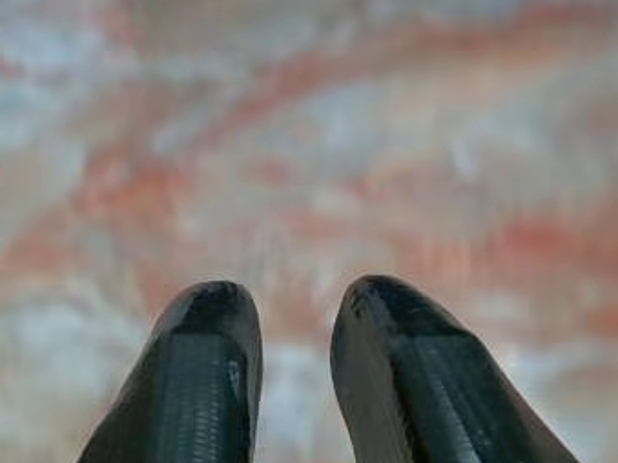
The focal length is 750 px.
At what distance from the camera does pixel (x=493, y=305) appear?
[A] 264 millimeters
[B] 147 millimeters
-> A
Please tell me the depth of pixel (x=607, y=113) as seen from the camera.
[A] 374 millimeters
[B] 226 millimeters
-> A
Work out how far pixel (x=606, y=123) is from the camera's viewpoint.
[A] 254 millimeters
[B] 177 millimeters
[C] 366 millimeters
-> C
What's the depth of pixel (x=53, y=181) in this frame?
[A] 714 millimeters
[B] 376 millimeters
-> B
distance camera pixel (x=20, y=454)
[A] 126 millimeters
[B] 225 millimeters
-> B
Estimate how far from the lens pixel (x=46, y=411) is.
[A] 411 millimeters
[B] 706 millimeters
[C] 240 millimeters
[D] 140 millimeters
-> C
